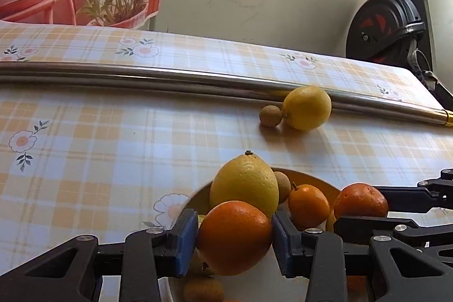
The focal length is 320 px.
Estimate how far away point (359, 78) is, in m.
0.551
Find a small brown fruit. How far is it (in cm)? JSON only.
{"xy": [202, 290], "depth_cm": 19.7}
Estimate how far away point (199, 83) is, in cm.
37.9
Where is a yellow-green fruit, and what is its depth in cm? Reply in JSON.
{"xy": [246, 178], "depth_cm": 23.7}
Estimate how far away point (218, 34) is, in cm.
152.2
